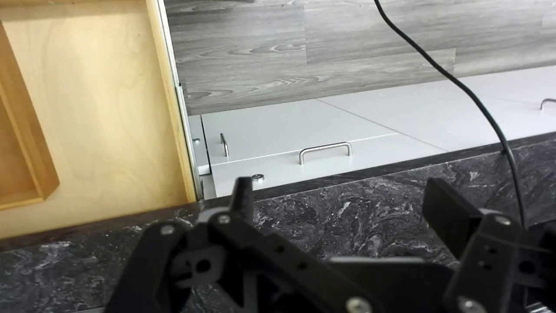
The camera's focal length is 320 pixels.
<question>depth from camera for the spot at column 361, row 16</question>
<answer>about 1339 mm</answer>
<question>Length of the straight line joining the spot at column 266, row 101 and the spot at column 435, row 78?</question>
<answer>about 833 mm</answer>
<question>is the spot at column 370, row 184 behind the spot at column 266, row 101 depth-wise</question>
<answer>no</answer>
